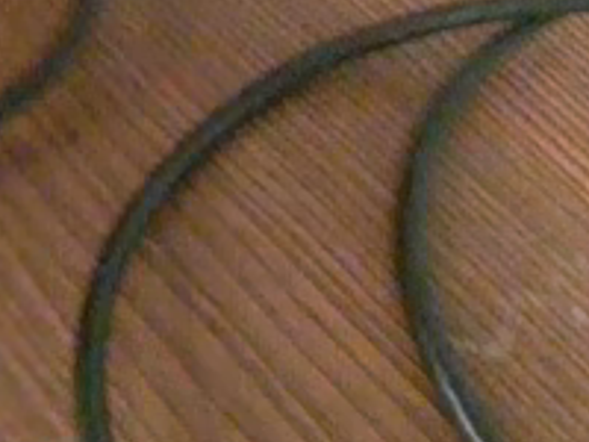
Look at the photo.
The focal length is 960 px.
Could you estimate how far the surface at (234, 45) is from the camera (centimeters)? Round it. 22 centimeters
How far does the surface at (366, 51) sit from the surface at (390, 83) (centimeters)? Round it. 1 centimeter
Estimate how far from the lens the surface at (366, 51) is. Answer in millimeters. 218 millimeters
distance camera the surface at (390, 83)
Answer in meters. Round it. 0.22 meters
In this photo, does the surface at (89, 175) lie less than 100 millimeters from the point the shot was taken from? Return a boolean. false
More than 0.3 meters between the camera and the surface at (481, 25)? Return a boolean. false
